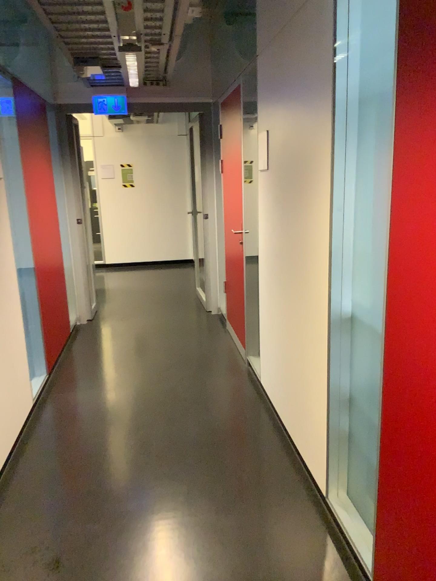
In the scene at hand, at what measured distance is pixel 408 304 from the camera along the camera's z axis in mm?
1339

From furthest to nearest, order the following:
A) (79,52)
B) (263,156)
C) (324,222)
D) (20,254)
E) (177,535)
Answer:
(79,52) > (263,156) > (20,254) > (177,535) > (324,222)

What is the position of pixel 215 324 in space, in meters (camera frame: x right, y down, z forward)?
(-0.01, 0.41, 4.88)

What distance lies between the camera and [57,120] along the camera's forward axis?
13.6 ft

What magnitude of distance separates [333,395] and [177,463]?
0.99 metres

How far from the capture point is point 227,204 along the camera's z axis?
14.7ft

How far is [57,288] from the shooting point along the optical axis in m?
3.89

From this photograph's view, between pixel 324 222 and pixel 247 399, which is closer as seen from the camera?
pixel 324 222

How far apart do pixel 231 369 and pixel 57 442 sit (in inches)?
56.6

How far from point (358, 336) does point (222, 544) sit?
3.32ft

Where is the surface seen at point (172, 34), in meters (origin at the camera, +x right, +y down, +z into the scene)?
(-0.28, -1.56, 3.01)

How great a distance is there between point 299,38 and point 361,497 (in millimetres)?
1981

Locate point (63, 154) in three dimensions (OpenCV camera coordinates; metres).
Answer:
(-1.38, -1.17, 4.36)

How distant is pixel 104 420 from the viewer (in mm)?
3000

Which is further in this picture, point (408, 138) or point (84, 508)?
point (84, 508)

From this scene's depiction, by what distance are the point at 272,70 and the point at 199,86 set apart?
96.0 inches

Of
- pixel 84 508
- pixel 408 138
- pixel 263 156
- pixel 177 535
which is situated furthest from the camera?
pixel 263 156

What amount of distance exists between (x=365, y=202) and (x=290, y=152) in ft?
1.97

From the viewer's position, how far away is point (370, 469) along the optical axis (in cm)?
205

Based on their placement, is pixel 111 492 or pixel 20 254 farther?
pixel 20 254

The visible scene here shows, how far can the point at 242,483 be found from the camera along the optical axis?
234cm

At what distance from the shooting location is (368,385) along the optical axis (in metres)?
1.96

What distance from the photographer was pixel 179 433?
111 inches
